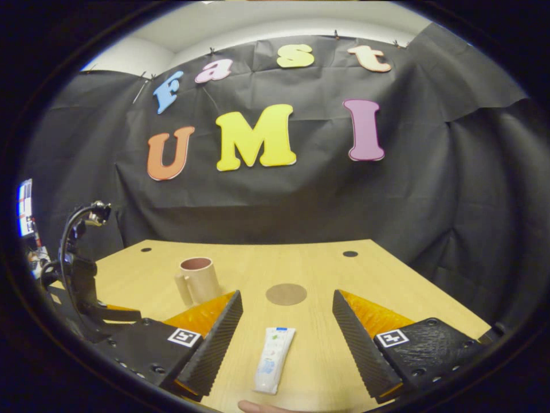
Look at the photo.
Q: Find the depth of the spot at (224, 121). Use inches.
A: 31.0 inches
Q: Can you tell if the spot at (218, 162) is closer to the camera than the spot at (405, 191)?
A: no
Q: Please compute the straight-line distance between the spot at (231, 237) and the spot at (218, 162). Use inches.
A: 15.2 inches
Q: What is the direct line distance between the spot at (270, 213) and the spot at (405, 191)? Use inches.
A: 22.3 inches
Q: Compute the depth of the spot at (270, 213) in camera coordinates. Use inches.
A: 29.7 inches
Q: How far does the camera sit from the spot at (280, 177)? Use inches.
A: 29.1 inches
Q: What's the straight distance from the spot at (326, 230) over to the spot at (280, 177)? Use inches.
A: 12.1 inches
